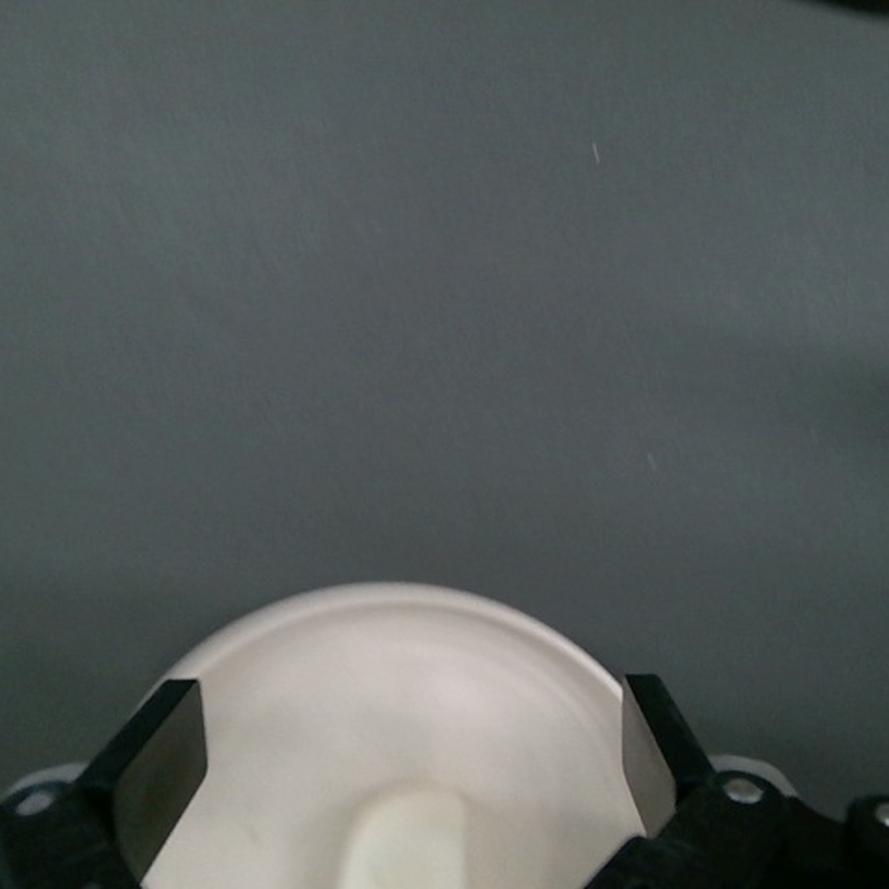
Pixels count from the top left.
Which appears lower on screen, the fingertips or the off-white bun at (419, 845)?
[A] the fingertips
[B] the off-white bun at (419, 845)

B

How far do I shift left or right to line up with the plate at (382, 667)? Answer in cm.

1.7 centimetres left

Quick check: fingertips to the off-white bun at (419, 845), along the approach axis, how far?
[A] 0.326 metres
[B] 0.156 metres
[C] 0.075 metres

C

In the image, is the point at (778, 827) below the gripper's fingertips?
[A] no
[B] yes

B

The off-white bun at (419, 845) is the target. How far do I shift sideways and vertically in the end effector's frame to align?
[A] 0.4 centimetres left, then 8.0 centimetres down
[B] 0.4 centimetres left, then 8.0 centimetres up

A

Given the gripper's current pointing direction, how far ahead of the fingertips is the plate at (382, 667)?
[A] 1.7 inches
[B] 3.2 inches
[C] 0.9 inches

B

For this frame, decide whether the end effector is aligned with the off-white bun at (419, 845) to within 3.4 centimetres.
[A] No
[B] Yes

A

